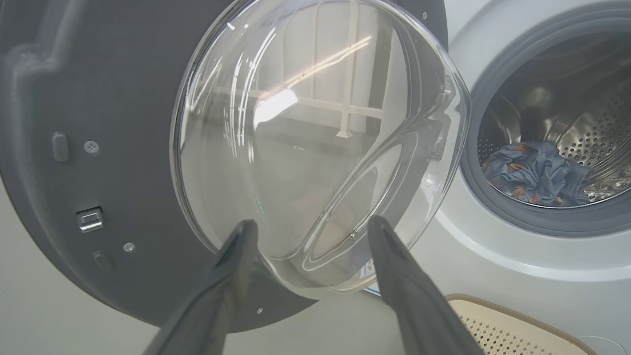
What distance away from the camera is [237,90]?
193 mm

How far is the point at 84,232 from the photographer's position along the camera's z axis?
0.17 m

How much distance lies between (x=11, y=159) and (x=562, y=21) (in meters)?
0.53

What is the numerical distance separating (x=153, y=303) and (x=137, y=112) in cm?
16.2

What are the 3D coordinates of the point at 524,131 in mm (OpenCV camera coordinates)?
(501, -110, 647)

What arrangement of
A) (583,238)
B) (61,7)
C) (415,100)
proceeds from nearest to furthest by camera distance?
(61,7) → (415,100) → (583,238)

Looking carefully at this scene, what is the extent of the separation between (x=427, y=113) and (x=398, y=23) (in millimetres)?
92

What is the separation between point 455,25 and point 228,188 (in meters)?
0.36

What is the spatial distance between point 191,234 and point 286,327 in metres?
0.46

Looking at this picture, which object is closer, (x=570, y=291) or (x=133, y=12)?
(x=133, y=12)

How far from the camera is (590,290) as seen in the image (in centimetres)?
42.3

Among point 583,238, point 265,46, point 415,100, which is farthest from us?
point 583,238

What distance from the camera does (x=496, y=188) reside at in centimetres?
53.5

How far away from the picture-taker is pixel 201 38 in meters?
0.17

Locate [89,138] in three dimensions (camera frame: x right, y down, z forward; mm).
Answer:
(-127, -22, 154)

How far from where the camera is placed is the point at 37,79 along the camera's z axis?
0.13 m

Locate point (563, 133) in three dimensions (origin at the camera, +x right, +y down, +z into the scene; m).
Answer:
(0.570, -0.102, 0.613)

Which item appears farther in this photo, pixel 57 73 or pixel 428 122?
pixel 428 122

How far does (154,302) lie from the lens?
0.23 m

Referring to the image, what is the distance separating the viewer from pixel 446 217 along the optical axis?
0.50 metres

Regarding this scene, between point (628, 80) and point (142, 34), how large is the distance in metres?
0.83

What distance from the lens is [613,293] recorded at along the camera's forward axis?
407mm

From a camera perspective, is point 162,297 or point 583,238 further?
point 583,238
